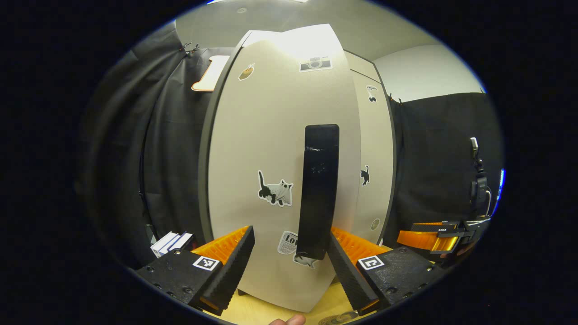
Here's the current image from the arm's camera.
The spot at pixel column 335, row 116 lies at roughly 14 cm from the camera.
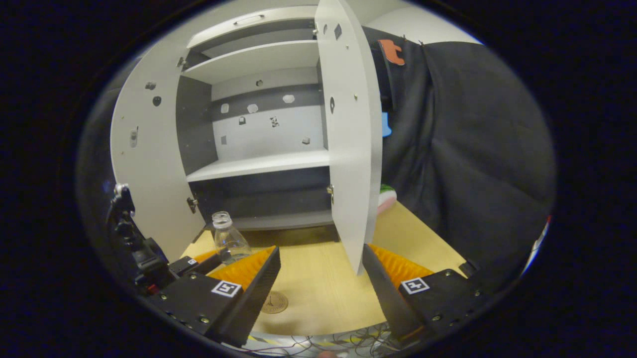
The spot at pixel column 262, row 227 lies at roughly 49 cm from the camera.
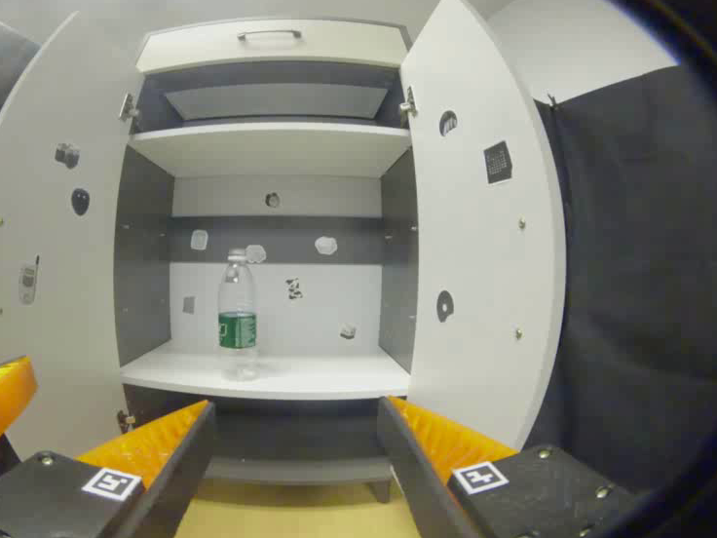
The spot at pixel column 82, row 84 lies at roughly 20 cm from the camera.
